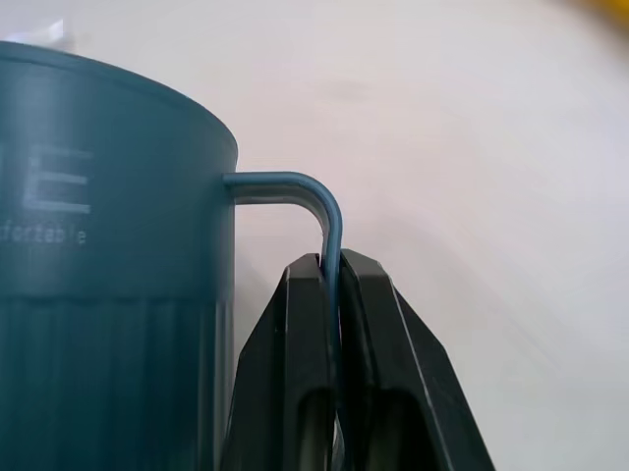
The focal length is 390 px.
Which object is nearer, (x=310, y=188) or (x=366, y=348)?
(x=366, y=348)

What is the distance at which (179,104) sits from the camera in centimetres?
8.5

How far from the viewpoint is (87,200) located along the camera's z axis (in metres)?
0.071

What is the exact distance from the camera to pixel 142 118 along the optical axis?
78mm

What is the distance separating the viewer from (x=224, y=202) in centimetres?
9.2

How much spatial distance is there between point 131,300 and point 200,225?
2.2 cm

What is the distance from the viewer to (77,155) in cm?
7.2

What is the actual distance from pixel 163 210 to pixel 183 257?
0.034 feet

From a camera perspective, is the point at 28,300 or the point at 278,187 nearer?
the point at 28,300

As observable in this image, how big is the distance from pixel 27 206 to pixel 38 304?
0.68 inches

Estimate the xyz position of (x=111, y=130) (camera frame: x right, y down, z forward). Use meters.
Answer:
(-0.038, -0.020, 0.075)

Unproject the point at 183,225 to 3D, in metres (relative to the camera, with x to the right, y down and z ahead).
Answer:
(-0.026, -0.002, 0.080)

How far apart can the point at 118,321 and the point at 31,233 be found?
0.021 meters

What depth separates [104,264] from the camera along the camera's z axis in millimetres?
69

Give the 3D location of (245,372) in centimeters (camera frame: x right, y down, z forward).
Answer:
(-1.0, 2.2, 6.2)

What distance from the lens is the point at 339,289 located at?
0.081 metres

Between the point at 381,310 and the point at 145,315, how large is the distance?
0.042 meters

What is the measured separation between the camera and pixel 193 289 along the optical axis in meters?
0.078

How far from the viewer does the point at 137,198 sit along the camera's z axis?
75mm

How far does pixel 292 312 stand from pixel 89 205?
42mm
